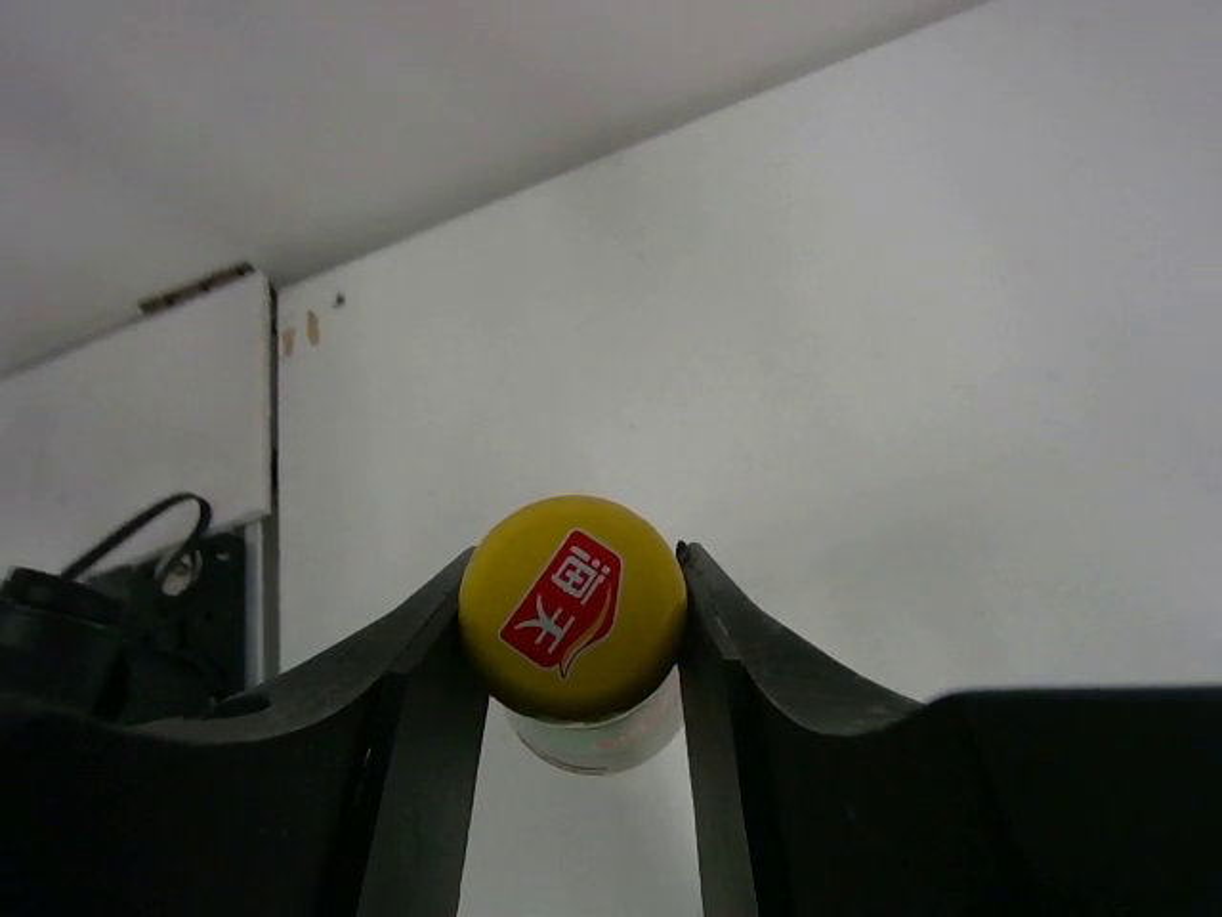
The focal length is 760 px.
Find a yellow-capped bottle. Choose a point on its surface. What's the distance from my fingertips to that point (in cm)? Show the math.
Where the fingertips would meet: at (588, 561), depth ≈ 14.9 cm
Yellow-capped bottle: at (575, 593), depth ≈ 10.5 cm
Forward = object depth − fingertip depth = 10.5 − 14.9 = -4.4 cm
Right of the fingertips ≈ 0.0 cm
Down from the fingertips ≈ -0.1 cm
Straight-line distance = √(forward² + right² + down²) = √((-4.4)² + 0.0² + (-0.1)²) = 4.4 cm
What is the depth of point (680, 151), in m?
0.461
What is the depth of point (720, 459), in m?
0.363
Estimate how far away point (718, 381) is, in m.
0.382
